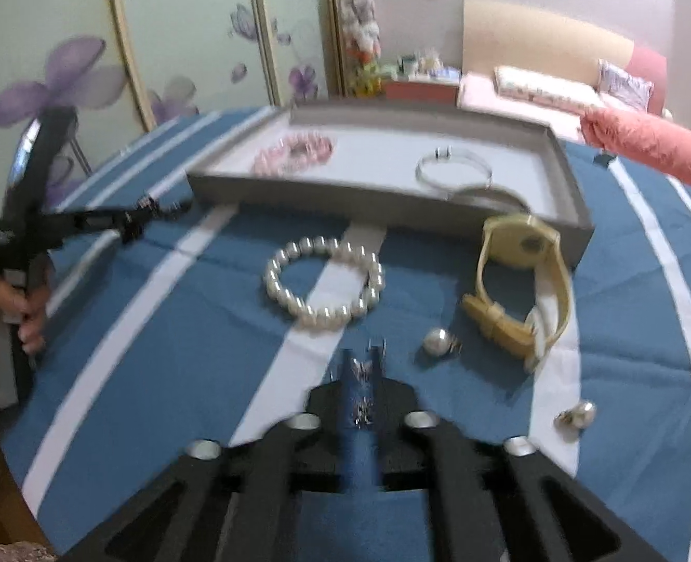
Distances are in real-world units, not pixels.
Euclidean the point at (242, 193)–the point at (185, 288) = 9.1 cm.
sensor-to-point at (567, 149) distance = 30.2 cm.
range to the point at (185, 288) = 20.3 cm.
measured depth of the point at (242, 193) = 24.4 cm.
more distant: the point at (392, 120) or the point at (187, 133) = The point at (187, 133).
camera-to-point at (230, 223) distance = 24.9 cm.
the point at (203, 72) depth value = 99.4 cm.
